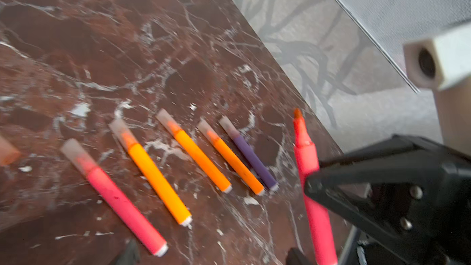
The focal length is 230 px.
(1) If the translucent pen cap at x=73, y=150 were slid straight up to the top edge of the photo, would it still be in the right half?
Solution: no
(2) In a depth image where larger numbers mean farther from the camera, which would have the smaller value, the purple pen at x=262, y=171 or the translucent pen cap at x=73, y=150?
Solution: the translucent pen cap
